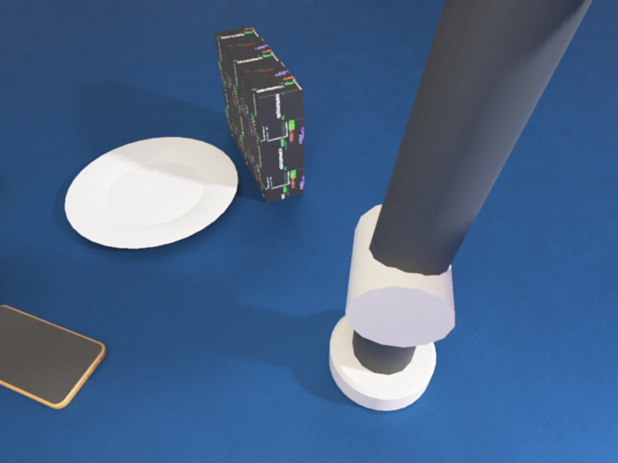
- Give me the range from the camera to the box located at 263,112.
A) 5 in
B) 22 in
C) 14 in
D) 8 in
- B
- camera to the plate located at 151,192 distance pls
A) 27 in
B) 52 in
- A
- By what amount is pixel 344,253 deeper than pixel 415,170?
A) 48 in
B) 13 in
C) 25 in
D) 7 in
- B
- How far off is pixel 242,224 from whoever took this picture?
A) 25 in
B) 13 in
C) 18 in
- A
